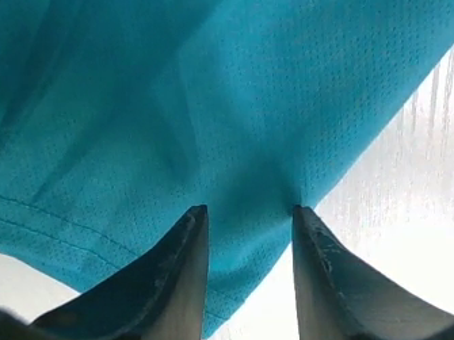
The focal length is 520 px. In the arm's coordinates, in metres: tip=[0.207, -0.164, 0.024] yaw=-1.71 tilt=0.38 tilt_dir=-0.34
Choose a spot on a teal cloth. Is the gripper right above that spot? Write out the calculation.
Teal cloth: pixel (92, 30)
Where the gripper would land: (241, 197)
Offset right in the image ≈ -0.038 m
Offset up in the image ≈ 0.054 m
Image right, in the arm's axes = (cos(yaw), sin(yaw)) = (cos(-1.71), sin(-1.71)) = (-0.139, -0.990)
Image up, in the arm's axes = (-sin(yaw), cos(yaw)) = (0.990, -0.139)
Move = offset right × image right + offset up × image up = -0.038 × (-0.139, -0.990) + 0.054 × (0.990, -0.139) = (0.059, 0.030) m
Target = tip + move = (0.207, -0.164) + (0.059, 0.030) = (0.266, -0.134) m
Length of the move = √(0.059² + 0.030²) = 0.066 m
Lined up (within 0.02 m)? 0.066 ≥ 0.02, so no
